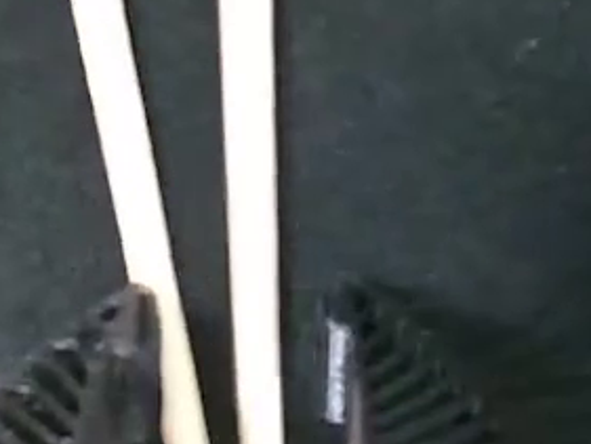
How far does the camera sit from pixel [373, 396] (centimetres)?
Answer:
10.7
Find out if pixel [556, 87] is farther than 30 centimetres from the camera
Yes or no?
Answer:
no
Say how far pixel [30, 78] is from pixel [339, 257]. Measure in centimetres.
Answer:
4.5
How far does pixel [30, 78] lie from the point of view of this shot (centimetres)?
Answer:
11.2
Any idea how far pixel [154, 43] is from pixel [373, 396] (centimetres)?
Answer:
4.8
Next, the distance between pixel [402, 329] and pixel [556, 87]. Measure in centimetres.
Answer:
3.7
